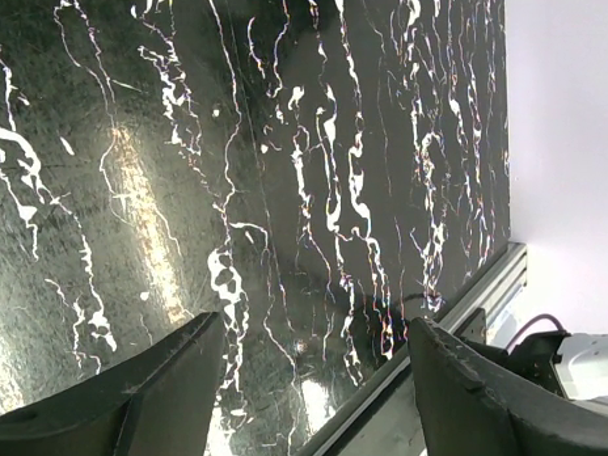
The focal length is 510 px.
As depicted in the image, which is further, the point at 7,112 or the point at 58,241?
the point at 58,241

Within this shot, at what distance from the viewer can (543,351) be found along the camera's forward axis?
57.1cm

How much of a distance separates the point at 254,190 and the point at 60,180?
5.44 inches

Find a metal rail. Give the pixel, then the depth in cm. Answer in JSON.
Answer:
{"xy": [333, 446], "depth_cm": 47.7}

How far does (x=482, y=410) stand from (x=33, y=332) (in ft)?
0.81

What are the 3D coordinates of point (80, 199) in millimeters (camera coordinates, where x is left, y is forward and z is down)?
(118, 275, -15)

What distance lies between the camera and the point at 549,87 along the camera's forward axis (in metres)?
0.76

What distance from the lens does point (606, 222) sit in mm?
781

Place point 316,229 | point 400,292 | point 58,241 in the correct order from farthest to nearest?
point 400,292 → point 316,229 → point 58,241

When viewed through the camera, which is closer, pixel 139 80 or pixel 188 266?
pixel 139 80

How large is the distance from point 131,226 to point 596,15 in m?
0.69

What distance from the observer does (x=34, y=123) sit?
0.26 m

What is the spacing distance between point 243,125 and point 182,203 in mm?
74

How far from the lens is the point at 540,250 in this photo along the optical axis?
0.86 m

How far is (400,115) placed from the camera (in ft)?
1.70

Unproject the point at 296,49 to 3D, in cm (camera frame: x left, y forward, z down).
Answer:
(0.5, 39.5, -13.5)

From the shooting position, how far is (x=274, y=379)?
0.40m

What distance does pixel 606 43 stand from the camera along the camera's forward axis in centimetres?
69.8
